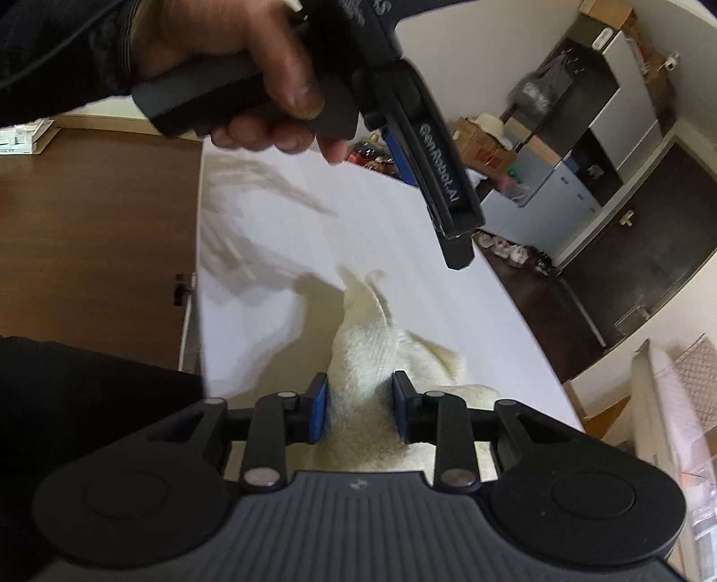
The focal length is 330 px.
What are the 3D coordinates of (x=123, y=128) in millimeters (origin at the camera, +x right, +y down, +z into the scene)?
(-1233, -897, 1235)

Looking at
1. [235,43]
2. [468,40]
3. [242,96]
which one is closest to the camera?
[235,43]

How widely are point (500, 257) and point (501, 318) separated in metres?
2.343

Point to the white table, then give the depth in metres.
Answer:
(269, 233), 0.244 metres

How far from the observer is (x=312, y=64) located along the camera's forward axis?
0.430 feet

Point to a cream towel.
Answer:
(372, 354)

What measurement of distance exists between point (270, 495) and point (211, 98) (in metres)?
0.176

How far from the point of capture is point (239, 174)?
274 millimetres

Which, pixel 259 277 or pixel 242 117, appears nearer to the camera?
pixel 242 117

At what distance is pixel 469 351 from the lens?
0.902 ft

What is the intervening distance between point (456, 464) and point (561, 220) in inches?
122.11

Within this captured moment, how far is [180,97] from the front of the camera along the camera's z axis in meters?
0.132

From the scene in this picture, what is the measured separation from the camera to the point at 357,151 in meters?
1.783

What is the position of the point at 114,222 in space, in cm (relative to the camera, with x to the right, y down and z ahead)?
(-87.9, -27.9, 93.2)

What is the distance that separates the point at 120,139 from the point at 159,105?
1.689m

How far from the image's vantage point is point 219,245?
0.209 metres

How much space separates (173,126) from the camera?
0.144 m

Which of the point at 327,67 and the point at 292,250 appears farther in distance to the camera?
the point at 292,250

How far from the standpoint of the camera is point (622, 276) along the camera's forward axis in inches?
96.85
